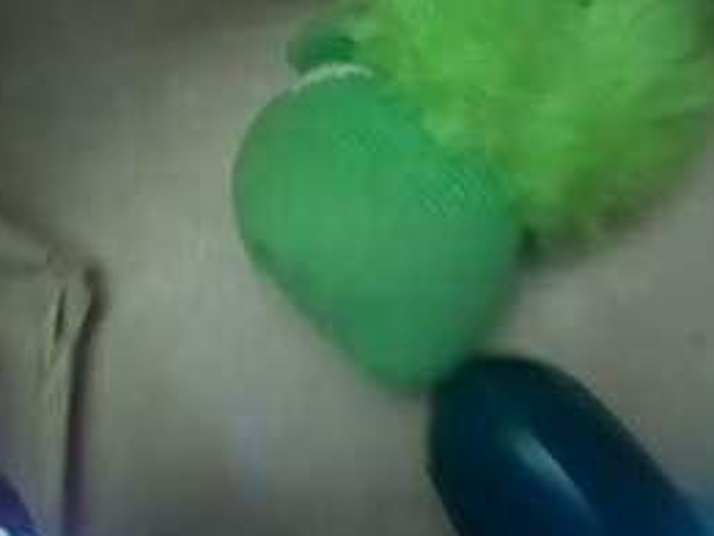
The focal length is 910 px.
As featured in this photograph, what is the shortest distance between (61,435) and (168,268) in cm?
2.7

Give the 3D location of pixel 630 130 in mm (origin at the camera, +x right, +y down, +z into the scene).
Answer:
(30, -15, 98)

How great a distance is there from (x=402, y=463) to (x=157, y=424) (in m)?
0.034

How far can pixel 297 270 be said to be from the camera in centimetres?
10.1

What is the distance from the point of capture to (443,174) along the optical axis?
0.097 m

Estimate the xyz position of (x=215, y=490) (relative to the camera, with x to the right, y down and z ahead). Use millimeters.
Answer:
(-19, 31, 127)

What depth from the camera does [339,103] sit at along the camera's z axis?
100mm

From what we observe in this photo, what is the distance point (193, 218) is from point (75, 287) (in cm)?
1.9

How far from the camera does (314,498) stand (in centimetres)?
12.6

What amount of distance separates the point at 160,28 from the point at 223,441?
5.8cm

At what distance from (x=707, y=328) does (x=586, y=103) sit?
0.044 m

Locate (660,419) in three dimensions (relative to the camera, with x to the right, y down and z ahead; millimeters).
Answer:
(41, 20, 123)

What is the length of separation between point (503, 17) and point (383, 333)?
1.46 inches

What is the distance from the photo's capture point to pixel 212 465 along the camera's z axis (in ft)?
0.416

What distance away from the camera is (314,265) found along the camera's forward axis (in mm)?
100

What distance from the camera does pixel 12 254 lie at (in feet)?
0.420

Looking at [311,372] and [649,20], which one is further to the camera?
[311,372]

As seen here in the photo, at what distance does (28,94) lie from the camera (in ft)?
0.417

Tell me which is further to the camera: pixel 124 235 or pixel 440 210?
pixel 124 235

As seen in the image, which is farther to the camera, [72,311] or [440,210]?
[72,311]

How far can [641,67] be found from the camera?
96 mm
